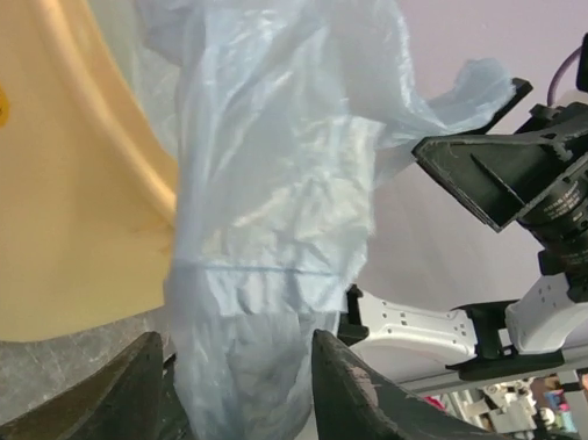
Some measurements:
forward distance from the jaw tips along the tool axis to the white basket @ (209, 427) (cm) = no white basket in this image
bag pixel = (264, 232)
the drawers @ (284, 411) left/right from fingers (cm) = not found
